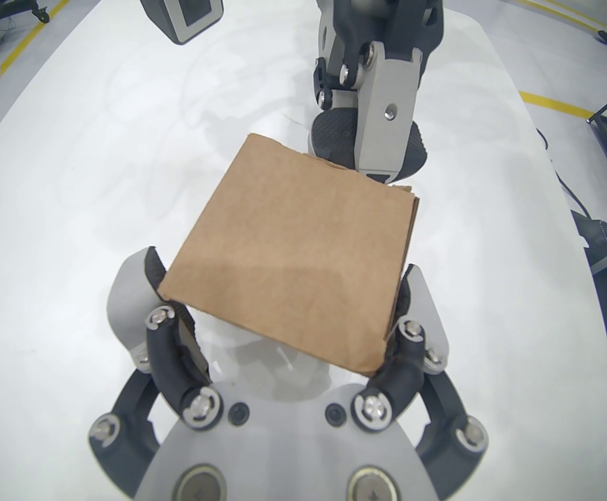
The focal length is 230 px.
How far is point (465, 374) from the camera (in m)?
0.153
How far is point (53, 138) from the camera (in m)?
0.191
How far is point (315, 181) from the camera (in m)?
0.101
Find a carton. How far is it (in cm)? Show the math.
Location: (293, 246)
Edge pixels: (203, 211), (397, 286)
Size in the image = √((397 − 203)² + (286 − 211)²) = 208 px
Real size ≈ 8.4 cm
Distance from the camera = focal length × real size ÷ size in the image = 230 × 8.4 ÷ 208 = 9.3 cm
